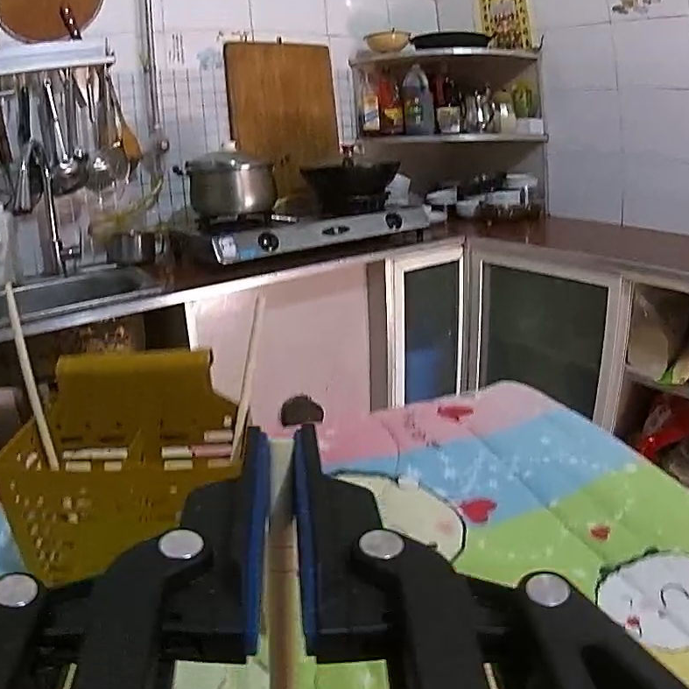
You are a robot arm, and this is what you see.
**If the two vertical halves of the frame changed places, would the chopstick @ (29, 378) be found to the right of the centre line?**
yes

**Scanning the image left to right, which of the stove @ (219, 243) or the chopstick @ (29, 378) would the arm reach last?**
the stove

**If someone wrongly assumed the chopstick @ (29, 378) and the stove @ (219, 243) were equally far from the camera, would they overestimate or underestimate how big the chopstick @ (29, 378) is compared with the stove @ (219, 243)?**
overestimate

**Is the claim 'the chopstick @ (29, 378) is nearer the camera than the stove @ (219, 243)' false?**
no

